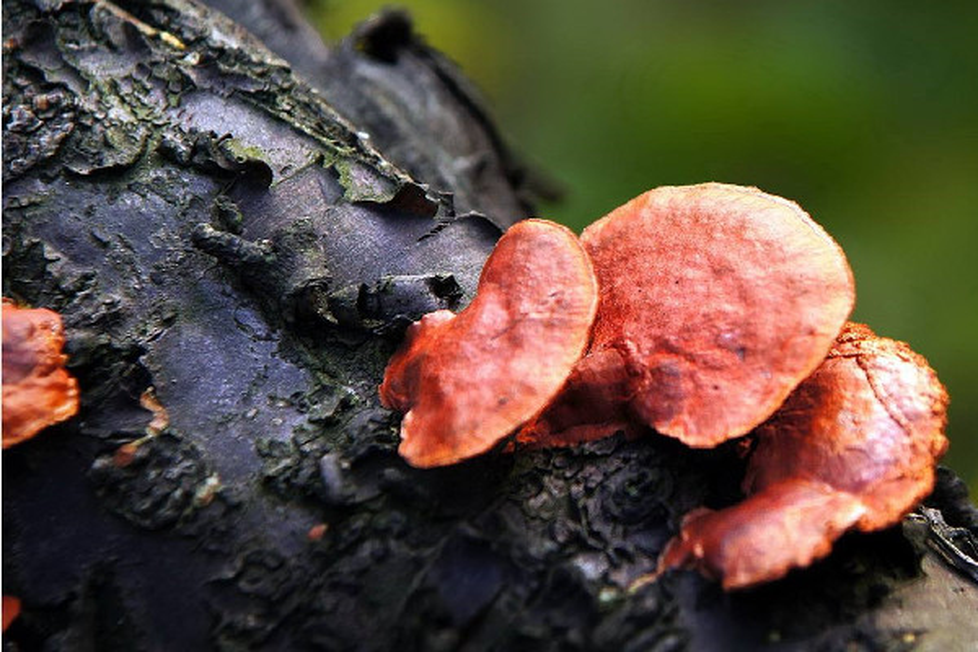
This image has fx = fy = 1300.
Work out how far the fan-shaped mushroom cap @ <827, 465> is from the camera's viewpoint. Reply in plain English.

The photo places the fan-shaped mushroom cap @ <827, 465> at a depth of 24.9 cm.

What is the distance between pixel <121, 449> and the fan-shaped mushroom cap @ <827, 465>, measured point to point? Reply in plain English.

Going straight from pixel <121, 449> to the fan-shaped mushroom cap @ <827, 465> covers 13.8 cm.

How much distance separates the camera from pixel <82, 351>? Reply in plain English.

The distance from the camera to pixel <82, 351> comes out to 26.0 cm.

